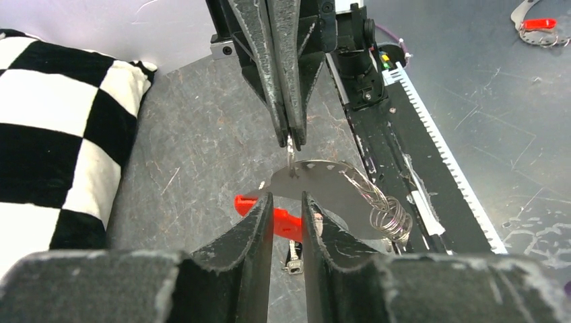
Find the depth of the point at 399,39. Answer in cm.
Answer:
~58.5 centimeters
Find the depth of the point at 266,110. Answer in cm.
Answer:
~62.5 centimeters
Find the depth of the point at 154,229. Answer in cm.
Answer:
~56.9 centimeters
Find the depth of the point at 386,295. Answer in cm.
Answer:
~3.1 centimeters
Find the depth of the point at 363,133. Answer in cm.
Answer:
~52.0 centimeters
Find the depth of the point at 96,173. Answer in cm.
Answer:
~56.2 centimeters
